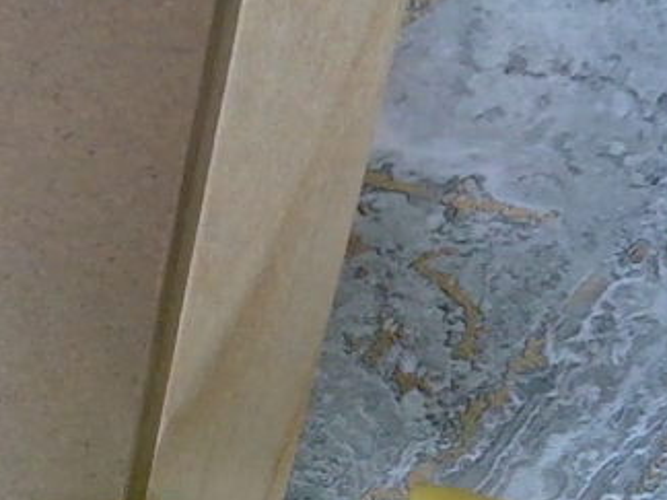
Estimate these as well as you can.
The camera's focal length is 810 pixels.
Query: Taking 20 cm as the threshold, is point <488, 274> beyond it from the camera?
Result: No
